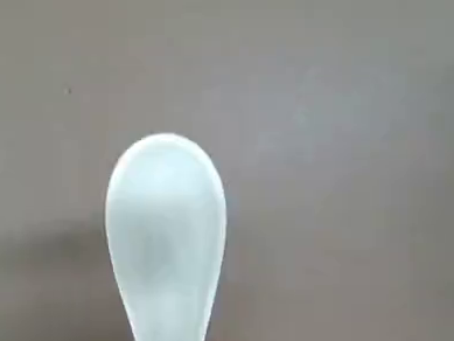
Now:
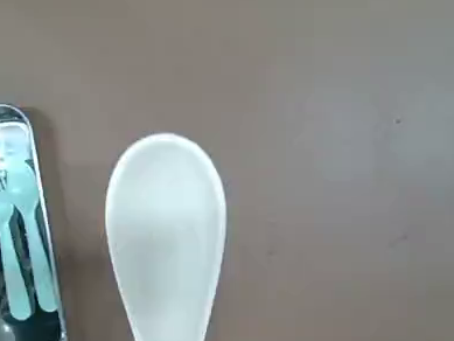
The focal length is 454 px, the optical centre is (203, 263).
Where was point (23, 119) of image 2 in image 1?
out of view
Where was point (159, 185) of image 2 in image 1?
moved
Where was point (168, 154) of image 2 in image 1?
moved
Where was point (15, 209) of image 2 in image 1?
out of view
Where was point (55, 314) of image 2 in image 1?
out of view
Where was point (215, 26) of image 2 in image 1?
out of view
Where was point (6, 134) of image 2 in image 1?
out of view
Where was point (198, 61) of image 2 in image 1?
out of view
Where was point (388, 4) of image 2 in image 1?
out of view
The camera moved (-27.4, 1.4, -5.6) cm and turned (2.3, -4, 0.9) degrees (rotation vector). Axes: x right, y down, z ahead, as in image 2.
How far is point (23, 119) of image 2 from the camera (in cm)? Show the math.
Match in image 1: out of view, so can't triangulate
Depth by eye ≈ 44.1 cm
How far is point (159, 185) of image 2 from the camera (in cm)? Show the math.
Match in image 1: it moved, so can't triangulate
Depth by eye ≈ 14.2 cm
